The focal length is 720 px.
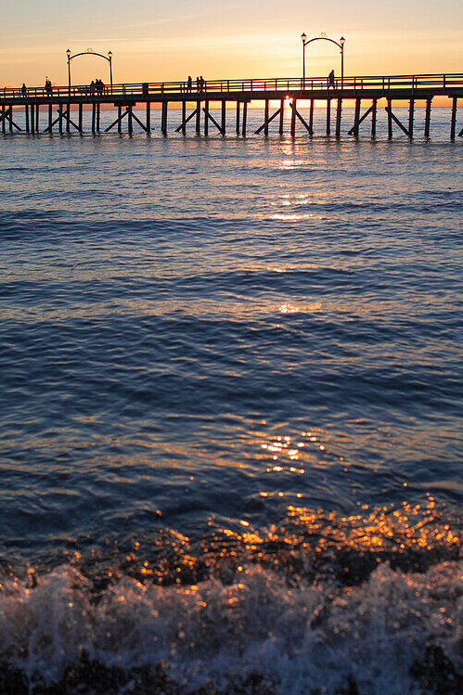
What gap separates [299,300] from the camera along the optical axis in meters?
11.3

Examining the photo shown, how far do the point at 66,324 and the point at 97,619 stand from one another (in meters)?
6.64

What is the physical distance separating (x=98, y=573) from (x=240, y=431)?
2.40m

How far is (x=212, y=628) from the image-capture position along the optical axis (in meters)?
3.78

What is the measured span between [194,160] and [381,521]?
34.5m

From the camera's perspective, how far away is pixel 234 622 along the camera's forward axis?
383cm

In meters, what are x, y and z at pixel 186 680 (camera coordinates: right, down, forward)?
(-0.22, 1.60, 3.46)

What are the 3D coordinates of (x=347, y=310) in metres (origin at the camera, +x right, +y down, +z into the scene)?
(1.70, -0.55, 10.58)

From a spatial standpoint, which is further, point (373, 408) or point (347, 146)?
point (347, 146)

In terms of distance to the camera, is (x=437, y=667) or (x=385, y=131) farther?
(x=385, y=131)

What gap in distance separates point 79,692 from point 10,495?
7.32ft

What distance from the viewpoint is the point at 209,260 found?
14351mm

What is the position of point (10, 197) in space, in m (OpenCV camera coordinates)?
(-7.21, -4.91, 23.85)

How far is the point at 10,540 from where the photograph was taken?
4.80 m

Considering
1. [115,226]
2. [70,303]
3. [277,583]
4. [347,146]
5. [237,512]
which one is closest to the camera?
[277,583]

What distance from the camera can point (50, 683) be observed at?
347 cm

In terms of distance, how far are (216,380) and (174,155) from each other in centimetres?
3504

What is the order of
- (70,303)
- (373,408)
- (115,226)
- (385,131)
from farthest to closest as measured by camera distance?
(385,131) → (115,226) → (70,303) → (373,408)

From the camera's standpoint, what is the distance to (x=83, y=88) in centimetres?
5385

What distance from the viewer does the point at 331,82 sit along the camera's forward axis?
45.1m

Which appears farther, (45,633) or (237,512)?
(237,512)

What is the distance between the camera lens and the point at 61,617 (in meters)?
3.83

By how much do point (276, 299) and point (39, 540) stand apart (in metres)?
7.21
